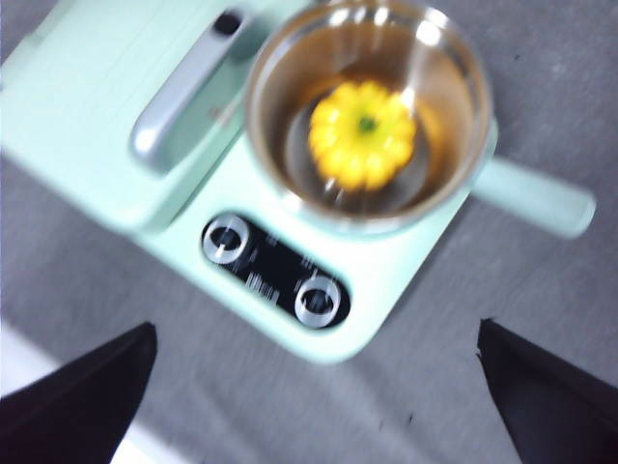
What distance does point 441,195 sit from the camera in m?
0.261

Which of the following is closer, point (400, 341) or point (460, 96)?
point (460, 96)

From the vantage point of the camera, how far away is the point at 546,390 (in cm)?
9.0

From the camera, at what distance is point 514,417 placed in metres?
0.103

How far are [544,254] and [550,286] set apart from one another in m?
0.029

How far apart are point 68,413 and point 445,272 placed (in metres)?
0.349

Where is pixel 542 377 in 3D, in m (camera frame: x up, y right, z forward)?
(-0.031, 0.047, 0.091)

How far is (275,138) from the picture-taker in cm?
29.6

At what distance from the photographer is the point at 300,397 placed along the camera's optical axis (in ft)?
1.257

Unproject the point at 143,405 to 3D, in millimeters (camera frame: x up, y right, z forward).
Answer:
(-155, -153, 387)

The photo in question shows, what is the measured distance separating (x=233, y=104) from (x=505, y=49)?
270mm

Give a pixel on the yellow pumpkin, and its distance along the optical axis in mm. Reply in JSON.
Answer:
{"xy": [363, 133], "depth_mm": 303}

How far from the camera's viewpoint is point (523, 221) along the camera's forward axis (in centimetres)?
39.7

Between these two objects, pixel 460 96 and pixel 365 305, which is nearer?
pixel 460 96

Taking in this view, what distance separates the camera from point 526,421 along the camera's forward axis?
98mm

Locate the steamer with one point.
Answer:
(377, 208)

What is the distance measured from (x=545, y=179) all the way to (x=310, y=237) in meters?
0.170

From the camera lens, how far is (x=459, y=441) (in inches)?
14.71
